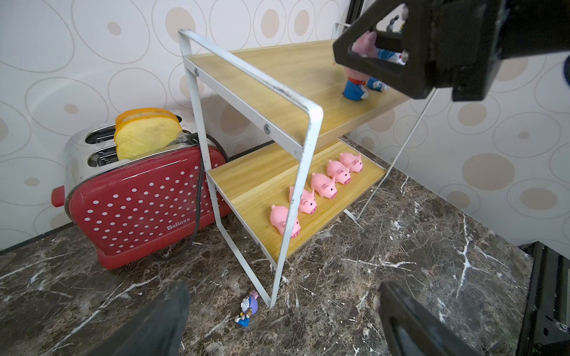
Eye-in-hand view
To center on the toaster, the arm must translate left.
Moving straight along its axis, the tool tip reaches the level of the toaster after 20.1 centimeters.
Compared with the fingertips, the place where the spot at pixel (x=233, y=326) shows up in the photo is lower.
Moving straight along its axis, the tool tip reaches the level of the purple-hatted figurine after 15.1 centimeters.
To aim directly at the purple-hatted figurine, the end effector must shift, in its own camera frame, down.
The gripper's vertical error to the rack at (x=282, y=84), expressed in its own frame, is 8.0 centimeters up.
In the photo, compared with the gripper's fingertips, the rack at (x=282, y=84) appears higher.
